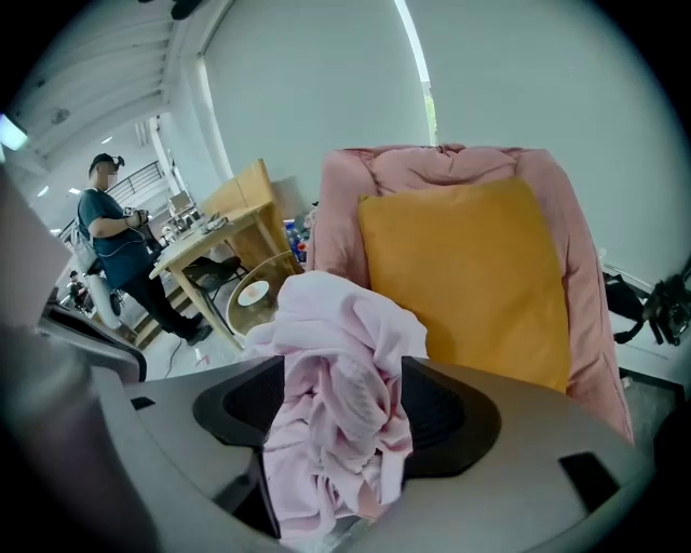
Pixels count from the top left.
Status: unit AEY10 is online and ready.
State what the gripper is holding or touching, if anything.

The gripper is holding a crumpled piece of pale pink fabric.

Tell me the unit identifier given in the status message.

AEY10

Of the spot at pixel <474, 216> and the wooden desk near <233, 221>, which lies nearer to the camera?

The spot at pixel <474, 216>.

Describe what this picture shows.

A gripper holds crumpled pale pink fabric in front of a pink padded chair with a mustard-yellow cushion, while a person in a cap stands by a wooden desk on the left.

